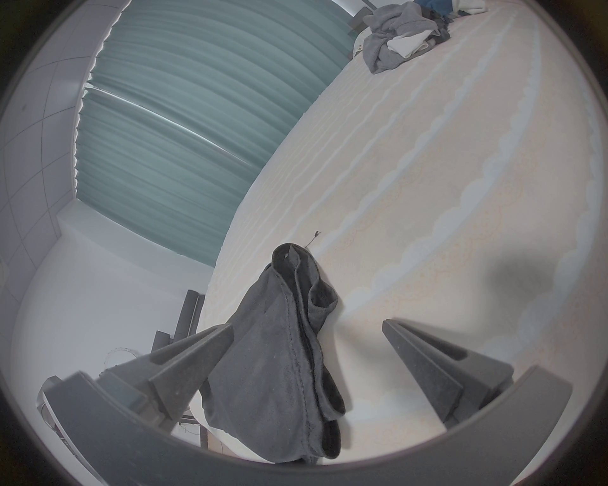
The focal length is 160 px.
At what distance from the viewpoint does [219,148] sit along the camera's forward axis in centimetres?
129.0

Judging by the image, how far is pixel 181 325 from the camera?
1.524 metres

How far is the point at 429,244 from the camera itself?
8.8cm

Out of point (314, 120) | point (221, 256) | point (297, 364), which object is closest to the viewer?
point (297, 364)

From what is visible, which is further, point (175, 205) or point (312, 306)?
point (175, 205)

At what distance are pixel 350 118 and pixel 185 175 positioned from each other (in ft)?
5.835

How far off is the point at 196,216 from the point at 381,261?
6.877 ft

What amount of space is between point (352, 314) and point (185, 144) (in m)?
1.853

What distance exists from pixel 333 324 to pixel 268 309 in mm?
88

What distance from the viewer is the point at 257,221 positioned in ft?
1.598

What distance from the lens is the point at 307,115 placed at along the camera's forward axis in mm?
785

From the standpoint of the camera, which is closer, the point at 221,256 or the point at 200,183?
the point at 221,256

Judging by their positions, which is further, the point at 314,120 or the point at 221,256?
the point at 221,256

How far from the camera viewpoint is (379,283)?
0.354 ft

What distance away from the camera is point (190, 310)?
171.4 cm

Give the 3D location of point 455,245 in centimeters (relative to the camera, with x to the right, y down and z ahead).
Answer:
(8.9, 0.1, 7.5)

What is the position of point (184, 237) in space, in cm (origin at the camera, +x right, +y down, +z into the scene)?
(-156.1, -8.3, 185.9)

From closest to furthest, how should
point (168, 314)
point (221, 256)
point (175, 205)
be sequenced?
point (221, 256)
point (175, 205)
point (168, 314)

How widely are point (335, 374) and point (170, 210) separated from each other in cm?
224.2

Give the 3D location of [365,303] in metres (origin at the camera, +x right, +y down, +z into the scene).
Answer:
(0.044, 0.043, 0.109)

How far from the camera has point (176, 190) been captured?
1458 mm

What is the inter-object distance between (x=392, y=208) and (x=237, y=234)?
67.9 cm

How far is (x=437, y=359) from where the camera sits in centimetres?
4.3
